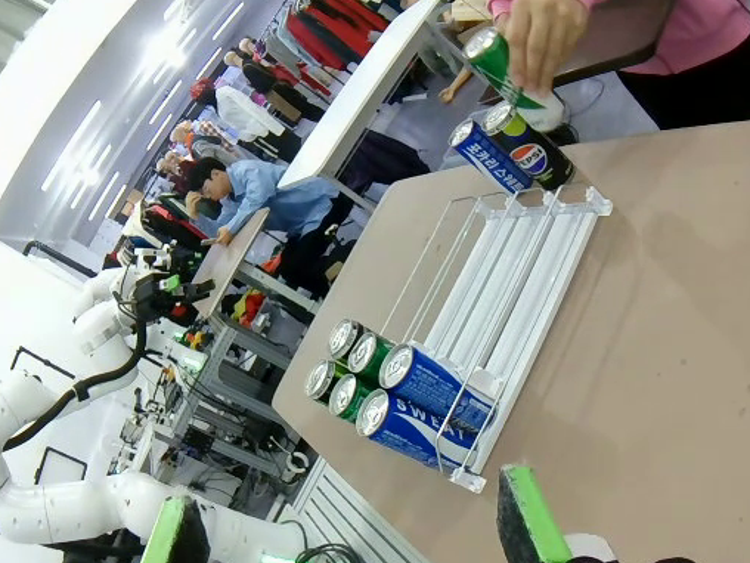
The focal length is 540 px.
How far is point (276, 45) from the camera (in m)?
4.281
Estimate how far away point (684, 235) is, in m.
0.495
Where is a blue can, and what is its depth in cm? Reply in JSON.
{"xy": [468, 138], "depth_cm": 71.3}
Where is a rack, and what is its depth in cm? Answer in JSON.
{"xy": [498, 282], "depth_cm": 71.4}
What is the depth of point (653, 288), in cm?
50.3
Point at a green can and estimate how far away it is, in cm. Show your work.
Pixel: (366, 356)
Endpoints: (360, 377), (378, 335)
Apparent size = √((378 − 360)² + (377 − 335)²) = 46 px
Actual size ≈ 5.3 cm
Depth = focal length × actual size ÷ apparent size = 540 × 5.3 ÷ 46 = 62.2 cm
